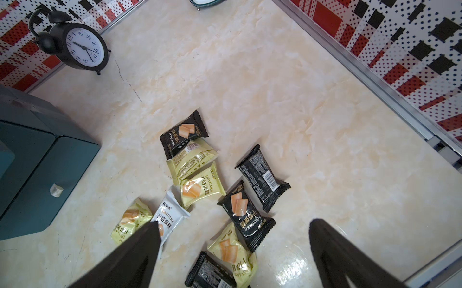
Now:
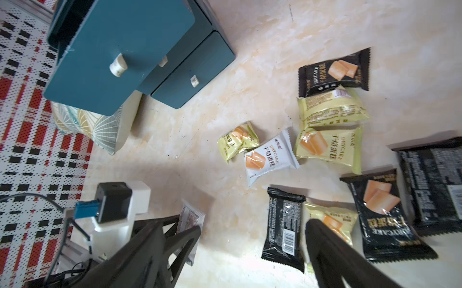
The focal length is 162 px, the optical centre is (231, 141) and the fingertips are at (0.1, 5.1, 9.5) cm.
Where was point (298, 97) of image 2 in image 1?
[167, 160]
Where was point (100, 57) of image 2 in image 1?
out of view
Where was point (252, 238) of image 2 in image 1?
out of view
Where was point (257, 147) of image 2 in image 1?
[151, 218]
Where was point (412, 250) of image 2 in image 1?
[265, 227]
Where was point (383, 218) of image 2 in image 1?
[246, 217]
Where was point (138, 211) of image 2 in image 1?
out of view
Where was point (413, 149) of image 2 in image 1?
[242, 163]
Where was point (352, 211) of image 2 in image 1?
[230, 223]
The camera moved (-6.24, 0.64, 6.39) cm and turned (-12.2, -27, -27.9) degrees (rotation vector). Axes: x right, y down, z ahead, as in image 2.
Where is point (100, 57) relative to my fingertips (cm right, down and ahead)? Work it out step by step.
Same point in image 1: out of view, so can't triangulate
Depth by eye ≈ 17.6 cm
Right of the camera ≈ -14.4 cm
Down from the camera ≈ -8.6 cm
From the fingertips = (right, down, depth) − fingertips = (-14.4, -8.6, 17.6) − (0.1, 5.1, 9.5) = (-14.5, -13.7, 8.1) cm
Between the fingers? no
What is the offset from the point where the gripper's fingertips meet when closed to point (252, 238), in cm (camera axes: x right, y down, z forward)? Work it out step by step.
Same point in image 1: out of view, so can't triangulate
Depth by eye ≈ 24.6 cm
Right of the camera ≈ 3.0 cm
Down from the camera ≈ 13.7 cm
From the fingertips = (right, down, depth) − fingertips = (3.0, 13.7, 24.6) − (0.1, 5.1, 9.5) = (2.9, 8.6, 15.1) cm
Between the fingers? no
